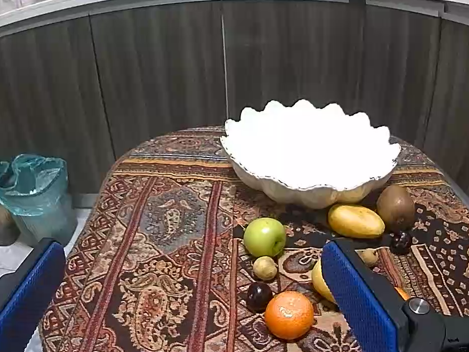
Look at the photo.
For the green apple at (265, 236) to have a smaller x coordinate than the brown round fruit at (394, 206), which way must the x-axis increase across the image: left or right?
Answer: Right.
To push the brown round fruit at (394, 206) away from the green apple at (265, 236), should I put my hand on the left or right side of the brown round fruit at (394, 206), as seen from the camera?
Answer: Left.
